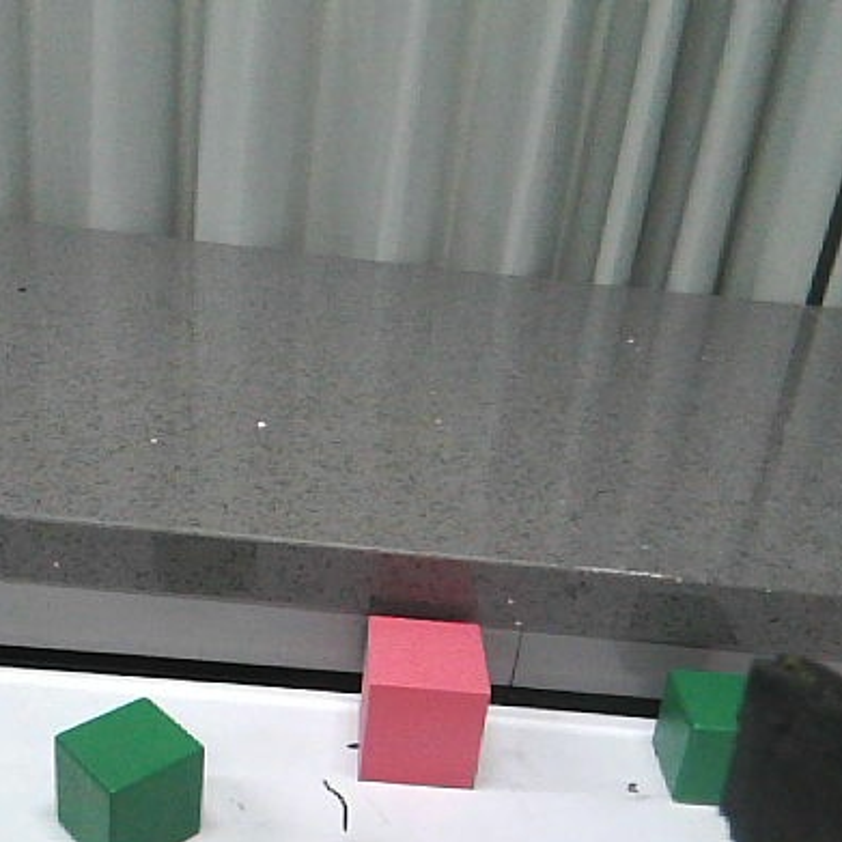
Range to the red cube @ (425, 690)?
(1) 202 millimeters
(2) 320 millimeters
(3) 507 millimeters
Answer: 3
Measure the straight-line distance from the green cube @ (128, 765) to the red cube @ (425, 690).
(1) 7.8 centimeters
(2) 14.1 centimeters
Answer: 2
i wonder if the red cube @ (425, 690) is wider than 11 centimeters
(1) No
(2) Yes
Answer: 1
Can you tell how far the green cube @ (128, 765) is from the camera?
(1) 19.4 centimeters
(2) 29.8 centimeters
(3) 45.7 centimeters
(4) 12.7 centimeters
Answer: 3
